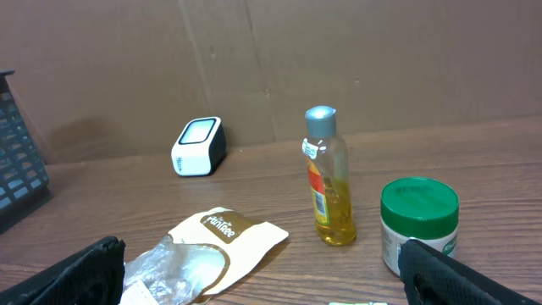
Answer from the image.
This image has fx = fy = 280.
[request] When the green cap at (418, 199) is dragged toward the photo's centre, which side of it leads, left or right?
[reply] Left.
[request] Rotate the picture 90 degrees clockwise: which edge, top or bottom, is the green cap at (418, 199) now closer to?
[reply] Bottom.
